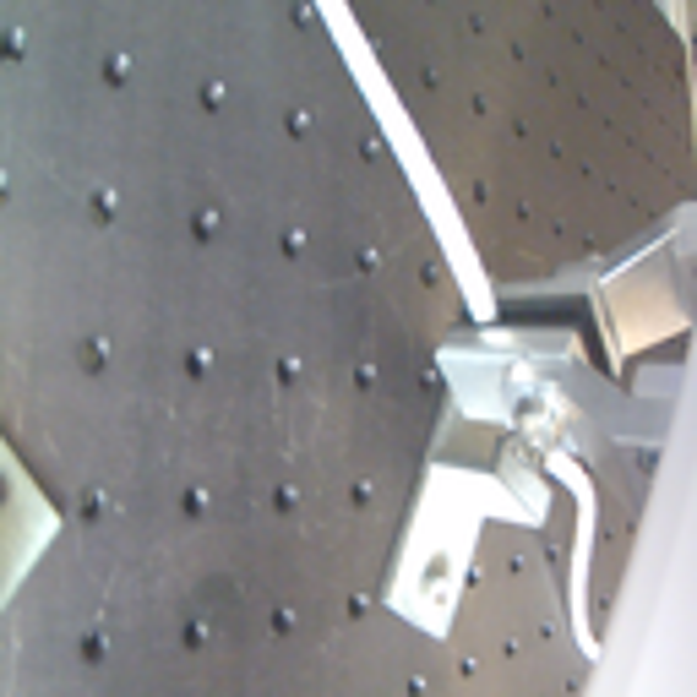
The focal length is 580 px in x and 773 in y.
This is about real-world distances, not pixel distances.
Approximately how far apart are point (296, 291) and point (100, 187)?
0.173ft

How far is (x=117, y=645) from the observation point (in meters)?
0.12

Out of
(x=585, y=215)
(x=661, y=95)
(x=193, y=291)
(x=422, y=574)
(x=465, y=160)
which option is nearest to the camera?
(x=193, y=291)

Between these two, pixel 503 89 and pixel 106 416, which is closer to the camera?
pixel 106 416

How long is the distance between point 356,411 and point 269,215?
46mm

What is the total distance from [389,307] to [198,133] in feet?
0.21

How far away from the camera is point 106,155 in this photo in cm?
11.8

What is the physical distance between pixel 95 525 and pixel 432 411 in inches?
3.97

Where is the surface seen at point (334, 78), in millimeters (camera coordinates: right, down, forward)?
(-3, -57, 155)

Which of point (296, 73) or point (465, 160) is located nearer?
point (296, 73)

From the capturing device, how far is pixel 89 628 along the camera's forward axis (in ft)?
0.37

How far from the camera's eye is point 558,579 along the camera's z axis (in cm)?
21.5

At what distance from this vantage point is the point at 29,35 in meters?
0.11

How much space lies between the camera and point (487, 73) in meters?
0.20

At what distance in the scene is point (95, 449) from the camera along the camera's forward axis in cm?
11.6

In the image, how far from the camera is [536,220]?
21.0cm

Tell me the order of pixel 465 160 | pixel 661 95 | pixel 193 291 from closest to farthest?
1. pixel 193 291
2. pixel 465 160
3. pixel 661 95

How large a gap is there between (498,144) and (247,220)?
0.10 meters

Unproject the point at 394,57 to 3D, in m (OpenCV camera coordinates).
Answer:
(0.015, -0.068, 0.169)

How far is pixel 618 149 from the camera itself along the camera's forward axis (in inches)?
10.00

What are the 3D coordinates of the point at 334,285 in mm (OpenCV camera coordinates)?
(-3, -13, 154)

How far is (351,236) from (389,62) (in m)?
0.04
